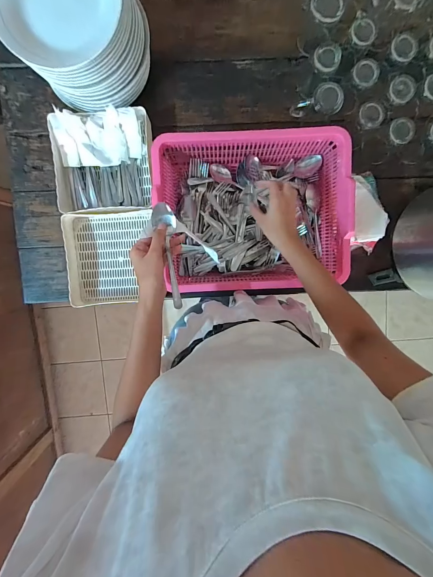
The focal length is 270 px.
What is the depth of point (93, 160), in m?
0.585
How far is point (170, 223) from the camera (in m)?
0.438
